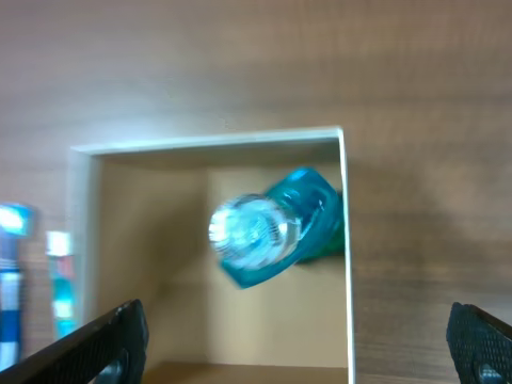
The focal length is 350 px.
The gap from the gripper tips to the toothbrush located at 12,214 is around 40.7cm.
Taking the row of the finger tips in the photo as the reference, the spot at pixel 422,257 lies above it.
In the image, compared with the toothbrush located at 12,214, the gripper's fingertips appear lower.
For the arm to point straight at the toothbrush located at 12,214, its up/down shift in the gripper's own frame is 10.1cm down.
